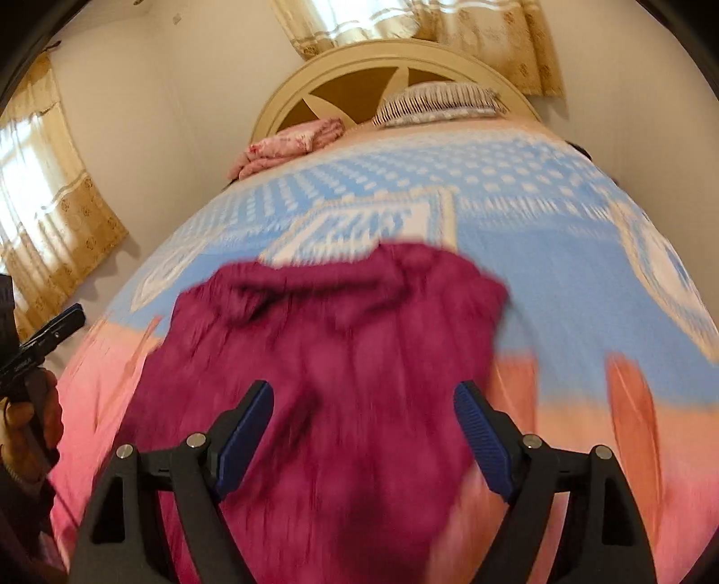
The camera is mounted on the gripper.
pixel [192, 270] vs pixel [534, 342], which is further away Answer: pixel [192, 270]
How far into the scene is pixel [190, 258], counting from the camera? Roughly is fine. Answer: 24 inches
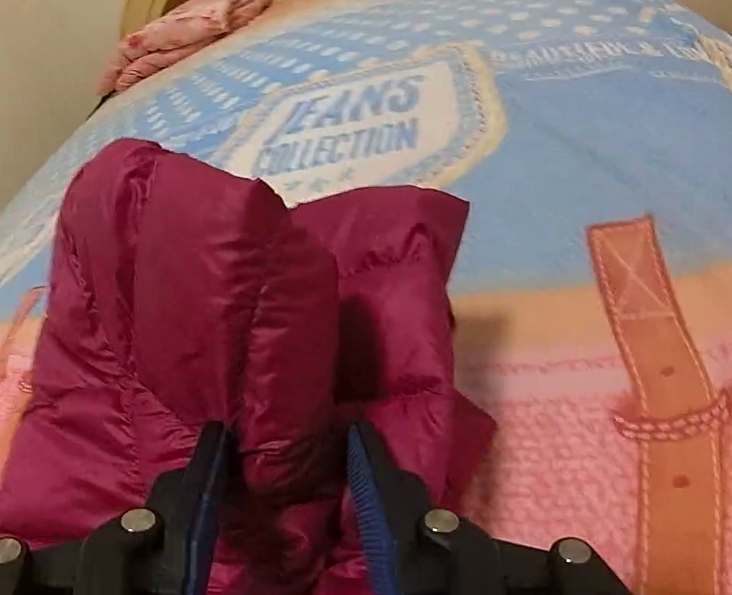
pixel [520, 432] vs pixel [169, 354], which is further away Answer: pixel [520, 432]
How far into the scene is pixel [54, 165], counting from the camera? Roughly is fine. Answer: 36 inches
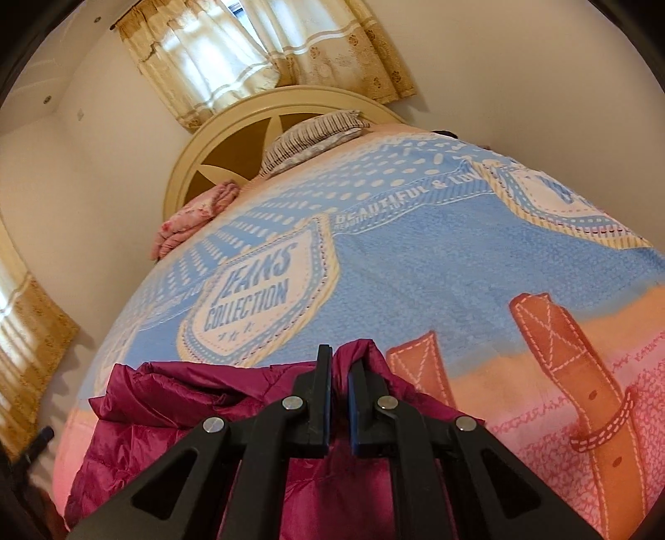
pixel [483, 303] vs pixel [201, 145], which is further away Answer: pixel [201, 145]
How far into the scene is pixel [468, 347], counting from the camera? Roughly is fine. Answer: 7 inches
